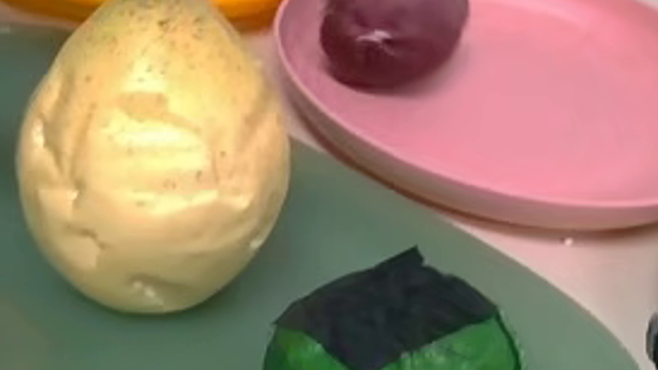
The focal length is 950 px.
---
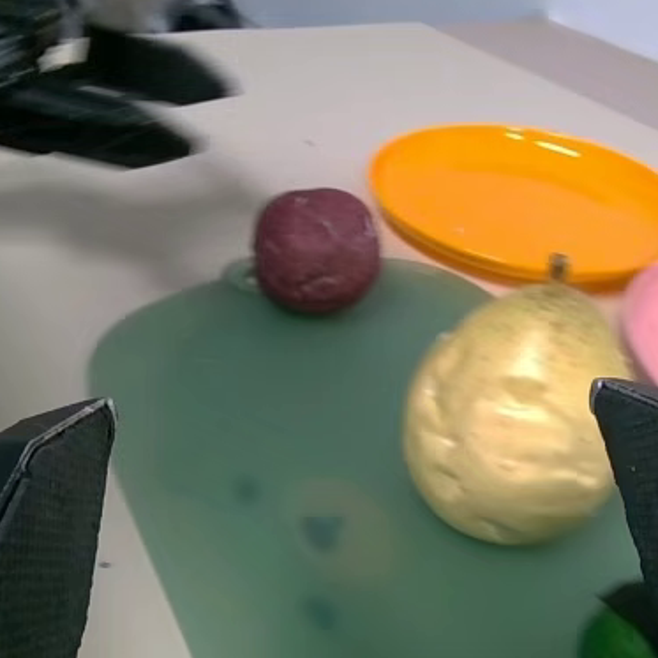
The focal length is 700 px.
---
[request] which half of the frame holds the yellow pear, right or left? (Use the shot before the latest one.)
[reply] left
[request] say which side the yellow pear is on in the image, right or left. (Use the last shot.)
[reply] right
